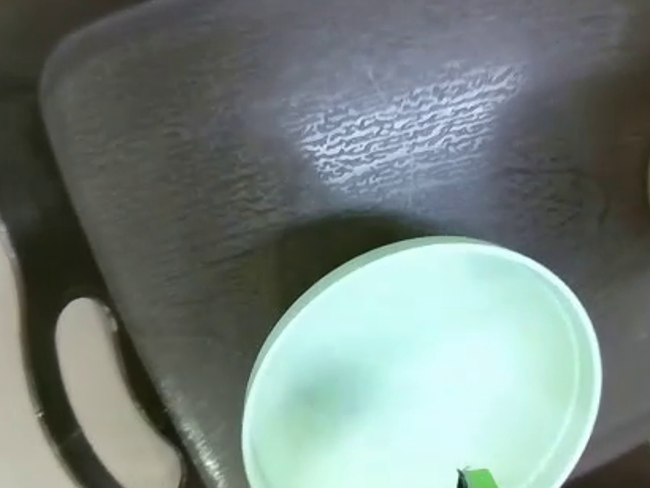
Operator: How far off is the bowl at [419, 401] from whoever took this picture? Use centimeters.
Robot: Looks like 20.0 centimeters.
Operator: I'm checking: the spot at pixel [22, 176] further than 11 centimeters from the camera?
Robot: yes
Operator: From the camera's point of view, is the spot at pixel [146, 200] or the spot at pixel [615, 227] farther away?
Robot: The farther one is the spot at pixel [615, 227].
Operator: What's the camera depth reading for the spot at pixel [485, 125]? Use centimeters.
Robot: Roughly 19.6 centimeters.
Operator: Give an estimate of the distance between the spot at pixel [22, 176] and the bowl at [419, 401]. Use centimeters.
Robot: 15.6 centimeters
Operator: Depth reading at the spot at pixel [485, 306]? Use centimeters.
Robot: About 19.1 centimeters.
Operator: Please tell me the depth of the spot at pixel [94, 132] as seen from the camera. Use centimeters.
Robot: Approximately 17.7 centimeters.
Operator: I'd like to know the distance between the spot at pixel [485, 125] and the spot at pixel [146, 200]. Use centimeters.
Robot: It's about 11.9 centimeters.
